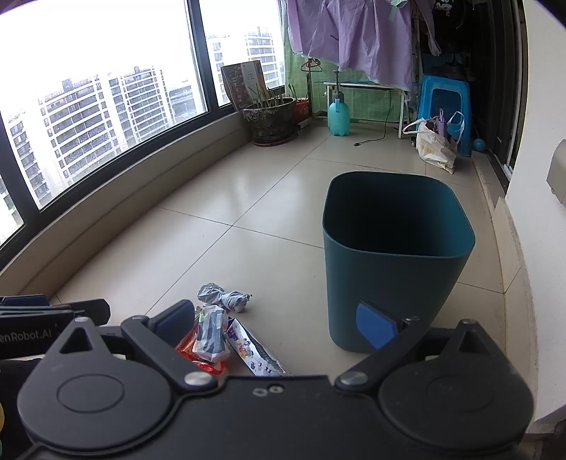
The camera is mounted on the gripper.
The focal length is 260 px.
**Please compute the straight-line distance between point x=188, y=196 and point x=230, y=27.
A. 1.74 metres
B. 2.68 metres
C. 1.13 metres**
C

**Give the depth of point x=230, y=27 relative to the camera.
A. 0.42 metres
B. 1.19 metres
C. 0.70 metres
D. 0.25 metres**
B

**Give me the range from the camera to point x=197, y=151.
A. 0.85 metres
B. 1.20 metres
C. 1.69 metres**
B

